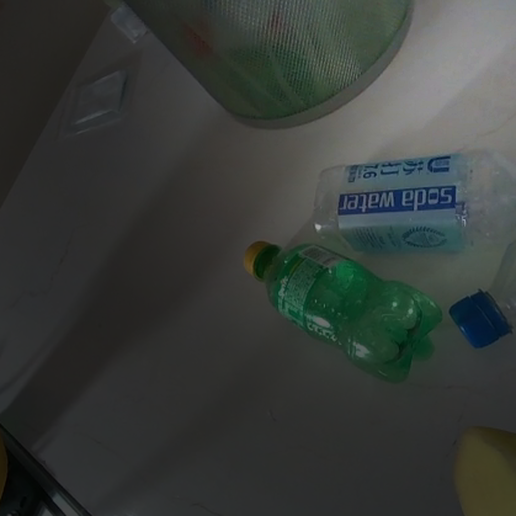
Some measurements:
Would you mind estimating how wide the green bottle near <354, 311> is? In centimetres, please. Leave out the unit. 5.8
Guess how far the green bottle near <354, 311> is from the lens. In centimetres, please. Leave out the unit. 30.3
